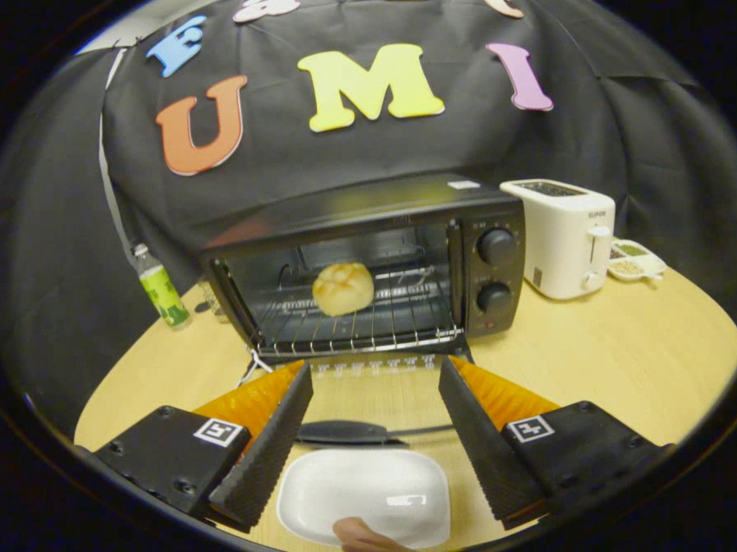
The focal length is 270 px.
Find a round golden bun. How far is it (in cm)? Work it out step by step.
Position in the image: (342, 288)
Edges: (312, 293), (373, 284)
Span in pixels = √((373 - 312)² + (293 - 284)²) = 62 px
Actual span ≈ 6.7 cm
Depth = focal length · actual span / span in pixels = 270 · 6.7 / 62 = 29.2 cm
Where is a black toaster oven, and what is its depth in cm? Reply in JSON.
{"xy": [417, 207], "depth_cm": 21.5}
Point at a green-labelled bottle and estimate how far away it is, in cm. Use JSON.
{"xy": [162, 289], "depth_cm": 39.0}
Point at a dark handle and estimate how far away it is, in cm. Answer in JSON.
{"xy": [342, 431], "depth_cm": 17.6}
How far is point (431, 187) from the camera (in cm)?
29.7
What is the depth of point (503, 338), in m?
0.287
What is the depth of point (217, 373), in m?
0.307
